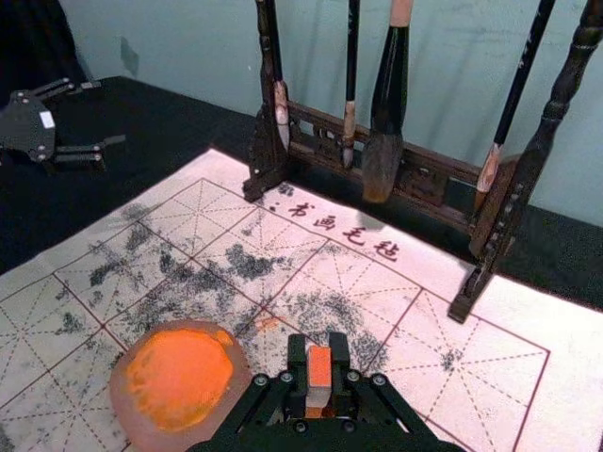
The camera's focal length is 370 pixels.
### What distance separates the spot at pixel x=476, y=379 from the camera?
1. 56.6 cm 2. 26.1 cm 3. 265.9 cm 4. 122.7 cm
2

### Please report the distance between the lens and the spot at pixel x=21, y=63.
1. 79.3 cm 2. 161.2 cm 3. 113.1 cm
1

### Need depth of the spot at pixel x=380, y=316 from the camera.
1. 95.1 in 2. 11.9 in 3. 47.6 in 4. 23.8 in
2

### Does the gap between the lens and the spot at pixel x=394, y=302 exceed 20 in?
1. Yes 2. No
2

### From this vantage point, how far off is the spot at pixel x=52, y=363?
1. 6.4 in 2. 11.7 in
2

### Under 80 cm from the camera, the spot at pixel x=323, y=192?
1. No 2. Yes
2

